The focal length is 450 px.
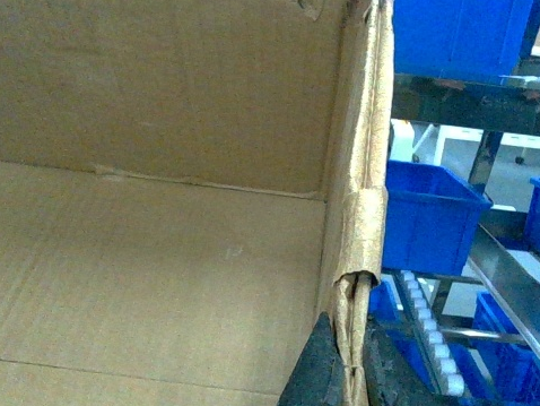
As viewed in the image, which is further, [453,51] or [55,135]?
[453,51]

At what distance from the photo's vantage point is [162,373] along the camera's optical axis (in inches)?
10.01

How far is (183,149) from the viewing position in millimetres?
313

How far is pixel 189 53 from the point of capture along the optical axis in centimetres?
24.9

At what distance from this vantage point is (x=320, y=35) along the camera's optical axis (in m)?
0.225

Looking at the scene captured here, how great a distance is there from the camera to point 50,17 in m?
0.246

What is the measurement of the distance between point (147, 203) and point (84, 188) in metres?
0.050

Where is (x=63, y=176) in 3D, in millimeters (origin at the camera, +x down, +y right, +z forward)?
(-19, -153, 350)

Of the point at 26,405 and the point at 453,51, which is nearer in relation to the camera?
the point at 26,405

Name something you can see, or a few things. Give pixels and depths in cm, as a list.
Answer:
- box (433, 218): 89.9 cm

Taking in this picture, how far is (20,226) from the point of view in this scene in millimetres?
323

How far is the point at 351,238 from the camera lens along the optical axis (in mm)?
97

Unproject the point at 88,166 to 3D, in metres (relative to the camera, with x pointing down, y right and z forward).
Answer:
(-0.027, -0.134, 0.347)

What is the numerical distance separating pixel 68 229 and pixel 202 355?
136 mm

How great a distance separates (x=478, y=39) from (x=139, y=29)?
20.42 inches

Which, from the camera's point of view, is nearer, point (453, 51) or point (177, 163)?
point (177, 163)

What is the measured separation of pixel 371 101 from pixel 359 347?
0.256 ft

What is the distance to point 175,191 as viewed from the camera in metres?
0.339
